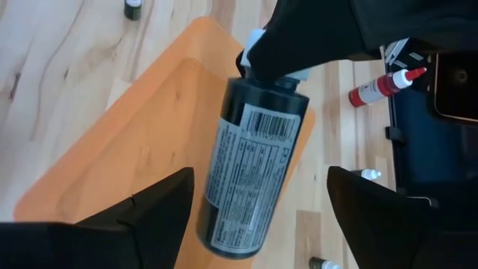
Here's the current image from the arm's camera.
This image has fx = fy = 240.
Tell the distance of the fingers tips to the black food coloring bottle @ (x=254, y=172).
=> Distance is 15 millimetres.
